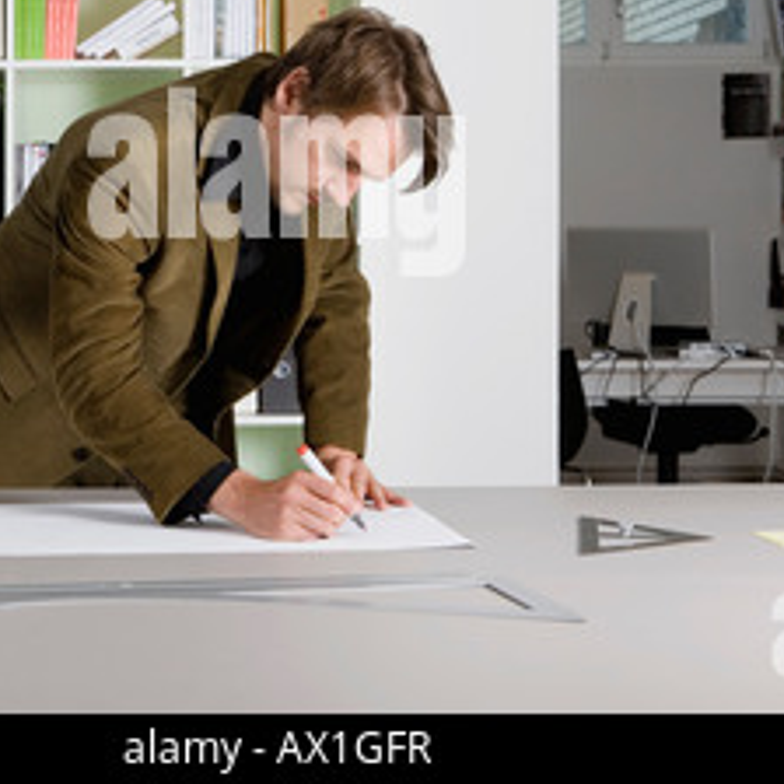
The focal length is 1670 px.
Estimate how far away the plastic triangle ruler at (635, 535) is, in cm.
185.4
